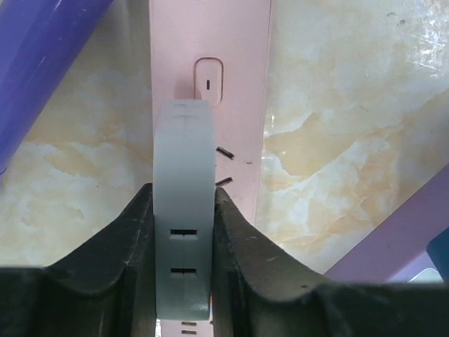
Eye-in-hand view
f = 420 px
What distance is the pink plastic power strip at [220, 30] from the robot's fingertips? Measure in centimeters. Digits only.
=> 6.1
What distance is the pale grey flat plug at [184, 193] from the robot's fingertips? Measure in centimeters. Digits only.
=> 3.6
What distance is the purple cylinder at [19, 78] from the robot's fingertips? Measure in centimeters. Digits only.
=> 7.6
